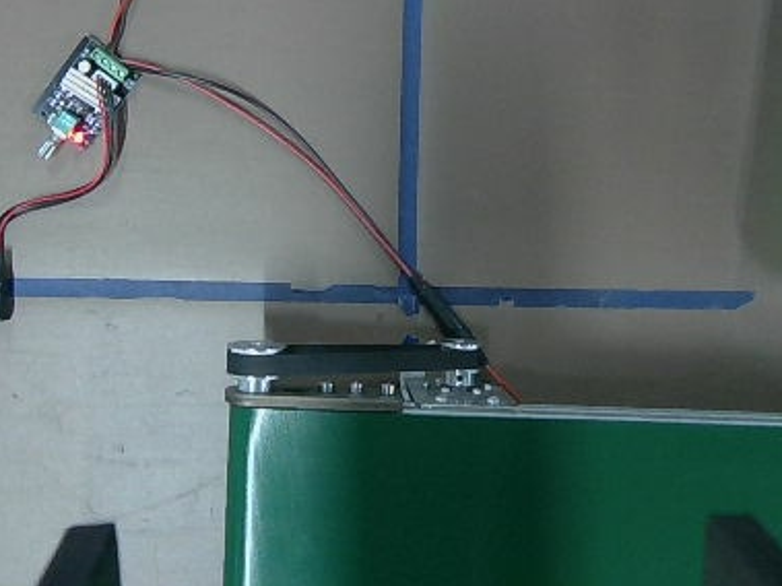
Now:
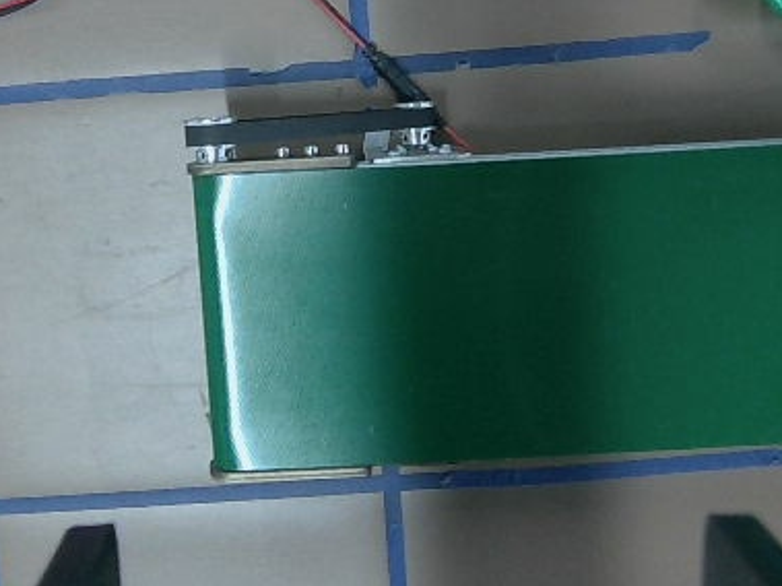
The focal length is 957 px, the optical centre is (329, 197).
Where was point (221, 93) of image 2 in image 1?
[260, 307]
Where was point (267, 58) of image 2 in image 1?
[310, 276]
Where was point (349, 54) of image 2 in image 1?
[394, 281]
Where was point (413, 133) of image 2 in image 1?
[459, 374]
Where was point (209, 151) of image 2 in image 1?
[251, 382]
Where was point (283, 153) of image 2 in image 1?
[327, 389]
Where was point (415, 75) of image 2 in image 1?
[459, 307]
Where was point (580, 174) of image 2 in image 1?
[631, 441]
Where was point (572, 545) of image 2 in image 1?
out of view
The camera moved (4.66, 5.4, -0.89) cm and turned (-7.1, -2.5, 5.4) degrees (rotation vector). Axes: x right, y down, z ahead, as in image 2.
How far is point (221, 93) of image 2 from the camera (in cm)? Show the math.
In image 1: (260, 307)
Lens distortion: small
Without the rotation = (260, 307) rotated by (7.1, 2.5, -5.4) degrees = (307, 192)
Shift in y = 192 - 93 = 99 px
Pixels from centre = 192 - 197 = -5 px
Depth = (focal length · move down - pixels from centre · move ahead) / shift = (957 · 5.4 - (-5) · (-0.89)) / 99 = (5167.8 - 4.45) / 99 = 5163.35 / 99 = 52.2 cm
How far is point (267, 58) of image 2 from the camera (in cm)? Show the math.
In image 1: (310, 276)
Lens distortion: small
Without the rotation = (310, 276) rotated by (7.1, 2.5, -5.4) degrees = (354, 157)
Shift in y = 157 - 58 = 99 px
Pixels from centre = 157 - 197 = -40 px
Depth = (focal length · move down - pixels from centre · move ahead) / shift = (957 · 5.4 - (-40) · (-0.89)) / 99 = (5167.8 - 35.6) / 99 = 5132.2 / 99 = 51.8 cm
